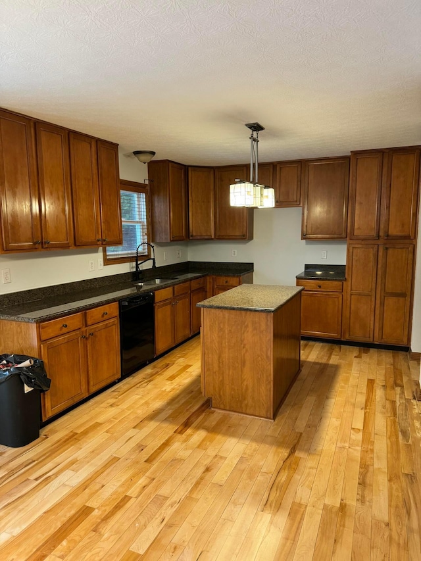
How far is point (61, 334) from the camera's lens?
2938mm

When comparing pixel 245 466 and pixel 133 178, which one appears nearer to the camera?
pixel 245 466

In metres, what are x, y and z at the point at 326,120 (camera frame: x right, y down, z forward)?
(0.95, -1.31, 3.15)

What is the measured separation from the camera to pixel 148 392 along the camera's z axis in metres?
3.52

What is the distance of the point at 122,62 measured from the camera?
2.00 meters

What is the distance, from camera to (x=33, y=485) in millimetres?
2273

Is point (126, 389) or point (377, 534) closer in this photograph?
point (377, 534)

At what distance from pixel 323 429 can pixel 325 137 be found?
267 cm

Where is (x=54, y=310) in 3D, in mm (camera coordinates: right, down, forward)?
(-1184, 230, 2926)

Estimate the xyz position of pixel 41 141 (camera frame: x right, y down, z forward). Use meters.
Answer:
(-1.34, -1.10, 3.04)

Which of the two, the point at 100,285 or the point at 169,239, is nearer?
the point at 100,285

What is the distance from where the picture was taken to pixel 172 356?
14.7 feet

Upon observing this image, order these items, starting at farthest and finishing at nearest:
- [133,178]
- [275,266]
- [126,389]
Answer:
[275,266], [133,178], [126,389]

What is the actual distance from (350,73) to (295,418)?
241 centimetres

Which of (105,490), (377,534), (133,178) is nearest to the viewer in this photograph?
(377,534)

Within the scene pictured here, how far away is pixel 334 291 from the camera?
15.5 feet

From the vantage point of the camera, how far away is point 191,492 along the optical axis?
2.20m

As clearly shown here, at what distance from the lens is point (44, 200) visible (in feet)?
10.1

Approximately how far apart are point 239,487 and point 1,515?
1292 millimetres

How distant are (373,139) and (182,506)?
3646 millimetres

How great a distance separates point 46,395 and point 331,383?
2.52 meters

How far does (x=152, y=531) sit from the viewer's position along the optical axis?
1919 mm

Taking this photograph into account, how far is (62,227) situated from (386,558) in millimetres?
3098
